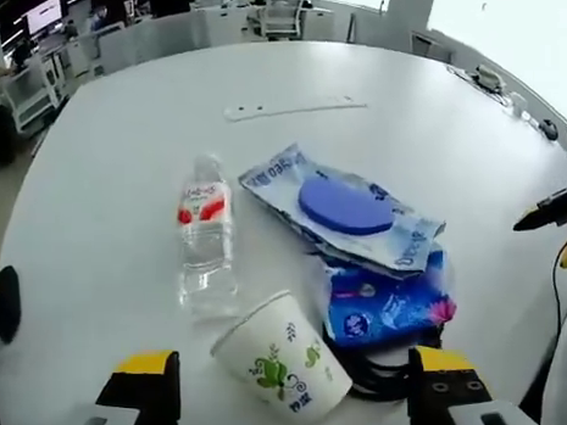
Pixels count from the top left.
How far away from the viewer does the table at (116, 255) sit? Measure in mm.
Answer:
237 millimeters
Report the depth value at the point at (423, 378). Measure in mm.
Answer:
64 millimeters
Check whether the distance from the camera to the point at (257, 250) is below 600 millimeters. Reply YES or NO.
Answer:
YES
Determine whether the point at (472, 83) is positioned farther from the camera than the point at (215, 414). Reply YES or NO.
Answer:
YES
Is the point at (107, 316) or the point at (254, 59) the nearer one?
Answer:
the point at (107, 316)
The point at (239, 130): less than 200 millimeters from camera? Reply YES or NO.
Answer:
NO
